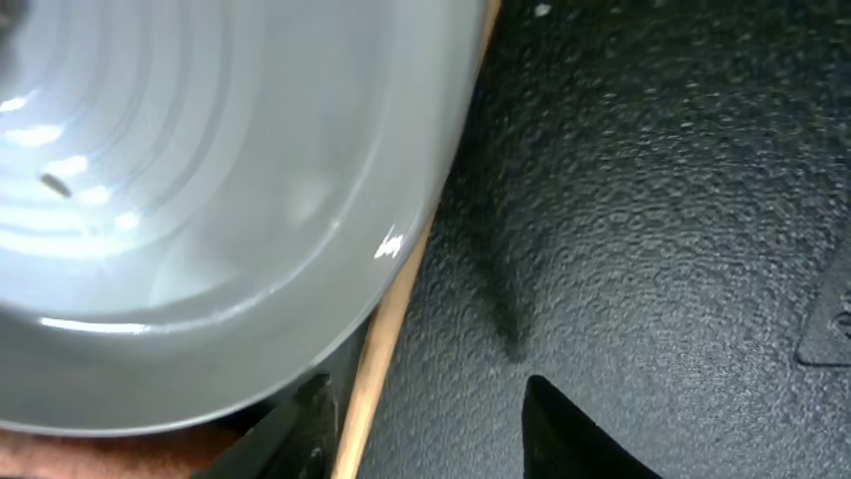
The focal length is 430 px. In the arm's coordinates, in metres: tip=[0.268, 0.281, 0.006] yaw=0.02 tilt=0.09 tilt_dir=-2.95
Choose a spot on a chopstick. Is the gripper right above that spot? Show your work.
Chopstick: at (398, 306)
Spot straight below the gripper: (426, 350)
Offset right in the image ≈ -0.007 m
Offset up in the image ≈ 0.015 m
Image right, in the arm's axes = (cos(yaw), sin(yaw)) = (cos(0.02), sin(0.02)) = (1.000, 0.020)
Image up, in the arm's axes = (-sin(yaw), cos(yaw)) = (-0.020, 1.000)
Move = offset right × image right + offset up × image up = -0.007 × (1.000, 0.020) + 0.015 × (-0.020, 1.000) = (-0.007, 0.015) m
Target = tip + move = (0.268, 0.281) + (-0.007, 0.015) = (0.261, 0.296) m
Distance to move = √((-0.007)² + 0.015²) = 0.017 m
Lined up (within 0.02 m)? 0.017 < 0.02, so yes
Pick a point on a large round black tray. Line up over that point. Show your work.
Large round black tray: at (638, 200)
Spot straight below the gripper: (426, 350)
Offset right in the image ≈ 0.043 m
Offset up in the image ≈ 0.042 m
Image right, in the arm's axes = (cos(yaw), sin(yaw)) = (cos(0.02), sin(0.02)) = (1.000, 0.020)
Image up, in the arm's axes = (-sin(yaw), cos(yaw)) = (-0.020, 1.000)
Move = offset right × image right + offset up × image up = 0.043 × (1.000, 0.020) + 0.042 × (-0.020, 1.000) = (0.042, 0.043) m
Target = tip + move = (0.268, 0.281) + (0.042, 0.043) = (0.310, 0.324) m
Distance to move = √(0.042² + 0.043²) = 0.060 m
Already lined up (within 0.02 m)? 0.060 ≥ 0.02, so no
